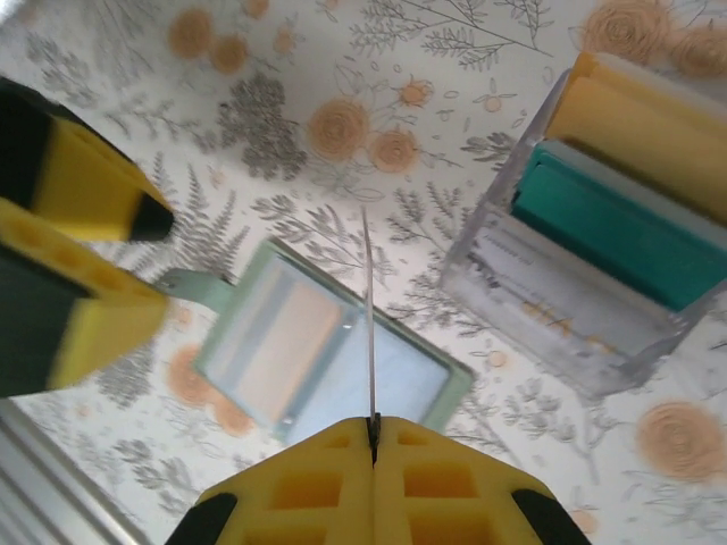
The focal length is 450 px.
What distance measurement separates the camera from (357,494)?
0.207ft

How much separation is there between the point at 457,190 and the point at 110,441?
0.302m

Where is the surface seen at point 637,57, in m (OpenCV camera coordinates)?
(0.148, -0.118, 0.240)

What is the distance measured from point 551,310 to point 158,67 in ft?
1.070

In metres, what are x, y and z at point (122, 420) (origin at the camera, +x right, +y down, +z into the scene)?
(-0.178, 0.108, 0.320)

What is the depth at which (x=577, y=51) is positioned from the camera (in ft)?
0.818

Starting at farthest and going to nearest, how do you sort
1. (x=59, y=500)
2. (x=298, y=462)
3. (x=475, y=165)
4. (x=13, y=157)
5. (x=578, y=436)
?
1. (x=59, y=500)
2. (x=475, y=165)
3. (x=578, y=436)
4. (x=13, y=157)
5. (x=298, y=462)

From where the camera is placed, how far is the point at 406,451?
2.95 inches

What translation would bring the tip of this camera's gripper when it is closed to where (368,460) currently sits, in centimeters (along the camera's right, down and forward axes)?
(-0.1, -0.5, -2.1)

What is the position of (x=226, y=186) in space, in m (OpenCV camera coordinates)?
(-0.098, -0.060, 0.309)

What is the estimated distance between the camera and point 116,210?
200mm

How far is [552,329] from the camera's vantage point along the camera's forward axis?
22.0 cm

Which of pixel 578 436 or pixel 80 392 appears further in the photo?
pixel 80 392

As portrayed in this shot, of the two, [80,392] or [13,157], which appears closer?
[13,157]

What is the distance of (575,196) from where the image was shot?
18.9 centimetres

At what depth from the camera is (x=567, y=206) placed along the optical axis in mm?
194

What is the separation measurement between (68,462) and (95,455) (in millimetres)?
23

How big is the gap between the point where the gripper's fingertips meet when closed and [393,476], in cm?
2.6

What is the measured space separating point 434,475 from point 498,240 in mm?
152

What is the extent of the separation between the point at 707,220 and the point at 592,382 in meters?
0.097

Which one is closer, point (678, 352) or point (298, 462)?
point (298, 462)

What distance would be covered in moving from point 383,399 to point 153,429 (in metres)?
0.172

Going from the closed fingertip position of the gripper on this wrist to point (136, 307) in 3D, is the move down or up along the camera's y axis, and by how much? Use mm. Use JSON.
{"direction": "up", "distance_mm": 25}

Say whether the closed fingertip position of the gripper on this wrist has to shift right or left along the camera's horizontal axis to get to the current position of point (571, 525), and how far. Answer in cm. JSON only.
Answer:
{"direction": "right", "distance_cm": 2.5}

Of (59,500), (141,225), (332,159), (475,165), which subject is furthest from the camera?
(59,500)

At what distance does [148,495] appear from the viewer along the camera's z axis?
0.309 meters

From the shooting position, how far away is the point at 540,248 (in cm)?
19.7
